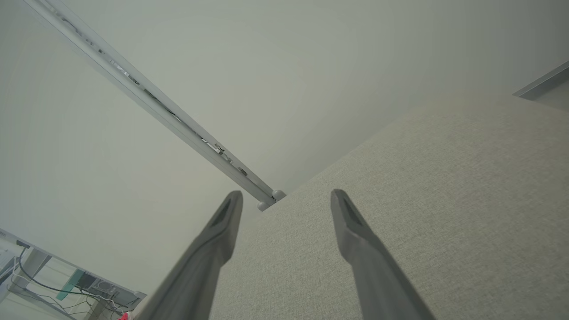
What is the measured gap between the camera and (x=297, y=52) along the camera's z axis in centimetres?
55.2

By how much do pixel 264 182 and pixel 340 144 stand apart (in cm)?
28.9

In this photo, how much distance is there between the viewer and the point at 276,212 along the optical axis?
0.465m

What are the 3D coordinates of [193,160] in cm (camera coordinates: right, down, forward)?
(-29.5, -5.6, 72.4)

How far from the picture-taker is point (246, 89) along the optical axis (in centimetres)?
60.5

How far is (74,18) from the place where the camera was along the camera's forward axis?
489mm

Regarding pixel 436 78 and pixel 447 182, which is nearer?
pixel 447 182

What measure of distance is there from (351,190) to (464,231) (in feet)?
0.518

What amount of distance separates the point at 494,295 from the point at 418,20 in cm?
59.9

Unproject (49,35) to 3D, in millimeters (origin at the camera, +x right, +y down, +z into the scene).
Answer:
(-575, -350, 505)

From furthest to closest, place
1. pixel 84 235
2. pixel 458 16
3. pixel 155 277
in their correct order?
pixel 155 277 → pixel 84 235 → pixel 458 16

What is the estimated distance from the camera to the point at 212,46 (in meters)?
0.546

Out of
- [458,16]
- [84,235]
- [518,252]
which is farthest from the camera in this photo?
[84,235]

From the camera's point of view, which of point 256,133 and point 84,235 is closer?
point 256,133

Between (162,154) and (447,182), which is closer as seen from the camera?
(447,182)

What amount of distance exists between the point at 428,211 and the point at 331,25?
19.28 inches

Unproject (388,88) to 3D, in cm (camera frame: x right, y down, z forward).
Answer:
(28.8, -24.5, 60.0)

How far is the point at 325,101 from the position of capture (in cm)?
62.2

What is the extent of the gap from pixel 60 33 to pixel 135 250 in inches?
33.03

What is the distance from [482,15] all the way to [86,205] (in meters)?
1.361

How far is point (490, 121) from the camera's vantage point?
0.871ft

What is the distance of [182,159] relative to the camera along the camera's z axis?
721 mm

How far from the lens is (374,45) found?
54.0 cm
